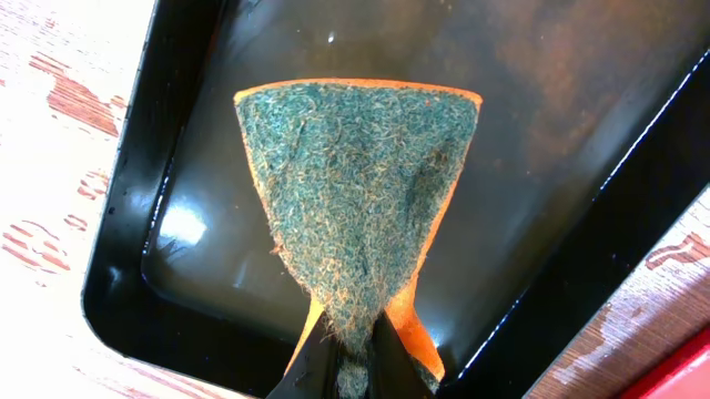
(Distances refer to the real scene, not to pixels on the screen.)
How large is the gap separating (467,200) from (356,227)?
0.319 feet

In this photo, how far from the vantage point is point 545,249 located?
0.557ft

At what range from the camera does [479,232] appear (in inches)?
6.64

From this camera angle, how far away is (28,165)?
158 mm

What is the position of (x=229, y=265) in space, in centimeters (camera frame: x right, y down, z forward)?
(-6.0, 3.1, 17.1)

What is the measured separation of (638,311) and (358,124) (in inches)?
8.11

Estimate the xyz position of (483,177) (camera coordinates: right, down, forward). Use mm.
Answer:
(57, -10, 159)

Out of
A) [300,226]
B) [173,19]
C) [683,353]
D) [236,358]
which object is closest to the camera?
[300,226]

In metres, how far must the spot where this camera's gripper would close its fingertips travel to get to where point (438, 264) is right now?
0.089

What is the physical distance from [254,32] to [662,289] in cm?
23.6

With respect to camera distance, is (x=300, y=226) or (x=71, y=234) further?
(x=71, y=234)

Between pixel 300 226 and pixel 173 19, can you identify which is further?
pixel 173 19

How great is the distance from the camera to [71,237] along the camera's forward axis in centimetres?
17.1

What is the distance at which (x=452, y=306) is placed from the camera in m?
0.183

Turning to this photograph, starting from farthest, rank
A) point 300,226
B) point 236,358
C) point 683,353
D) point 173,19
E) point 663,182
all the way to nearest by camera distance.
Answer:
1. point 683,353
2. point 236,358
3. point 663,182
4. point 173,19
5. point 300,226

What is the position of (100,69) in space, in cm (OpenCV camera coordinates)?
(-10.3, -5.3, 14.4)

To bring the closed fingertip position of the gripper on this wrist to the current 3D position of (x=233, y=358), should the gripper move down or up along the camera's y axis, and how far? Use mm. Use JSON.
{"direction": "down", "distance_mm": 38}

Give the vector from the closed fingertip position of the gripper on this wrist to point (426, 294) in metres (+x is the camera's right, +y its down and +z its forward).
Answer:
(0.037, 0.013, 0.085)

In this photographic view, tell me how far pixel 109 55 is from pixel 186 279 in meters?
0.102

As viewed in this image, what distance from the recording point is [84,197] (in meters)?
0.164

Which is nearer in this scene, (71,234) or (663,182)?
(663,182)

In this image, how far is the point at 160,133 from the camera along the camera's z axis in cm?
13.2

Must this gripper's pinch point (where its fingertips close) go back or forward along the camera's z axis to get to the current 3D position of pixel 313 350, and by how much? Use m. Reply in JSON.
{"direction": "back", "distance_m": 0.026}

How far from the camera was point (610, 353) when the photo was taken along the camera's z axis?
20.5cm

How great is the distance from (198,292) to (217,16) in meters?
0.123

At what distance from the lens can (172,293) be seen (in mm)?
172

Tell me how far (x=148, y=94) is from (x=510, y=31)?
0.133 m
